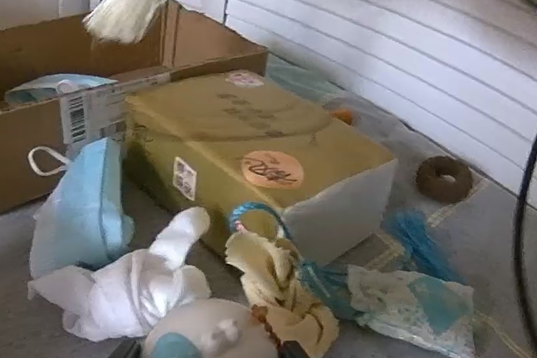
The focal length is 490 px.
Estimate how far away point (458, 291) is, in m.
0.23
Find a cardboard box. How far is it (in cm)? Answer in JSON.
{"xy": [225, 142], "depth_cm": 24.0}
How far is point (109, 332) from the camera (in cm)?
20.2
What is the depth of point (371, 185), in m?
0.25
